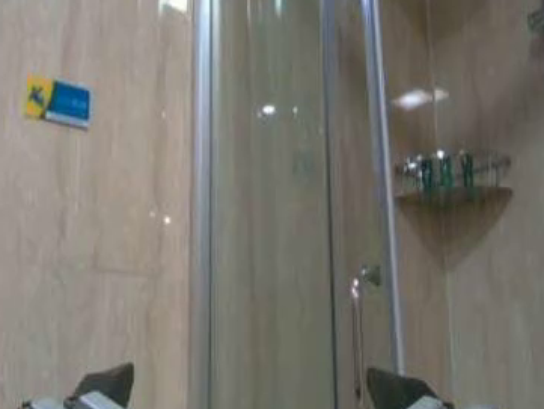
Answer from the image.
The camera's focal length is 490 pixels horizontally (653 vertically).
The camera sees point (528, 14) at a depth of 137.3 centimeters.
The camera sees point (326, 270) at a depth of 72.3 centimeters.
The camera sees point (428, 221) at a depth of 148.9 centimeters.
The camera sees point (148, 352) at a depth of 91.1 centimeters.
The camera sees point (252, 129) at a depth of 104.4 centimeters.
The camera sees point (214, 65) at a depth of 107.5 centimeters.
